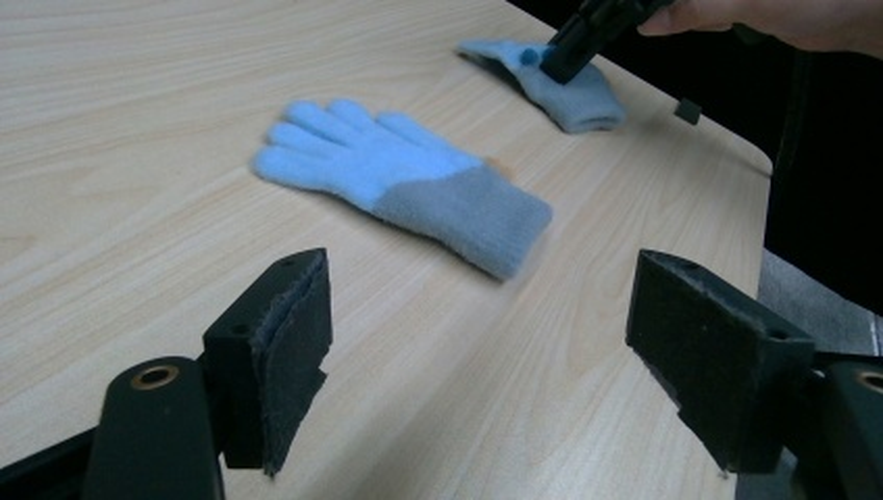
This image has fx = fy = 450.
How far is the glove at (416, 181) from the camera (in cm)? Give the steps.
Real size ≈ 13.0 cm
Endpoints: (279, 123), (538, 233)
Apparent size = √((538 − 279)² + (233 − 123)²) = 281 px
Depth = focal length × real size / apparent size = 450 × 13.0 / 281 = 20.8 cm
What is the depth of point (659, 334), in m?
0.09
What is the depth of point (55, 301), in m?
0.13
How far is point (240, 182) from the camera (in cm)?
18.8
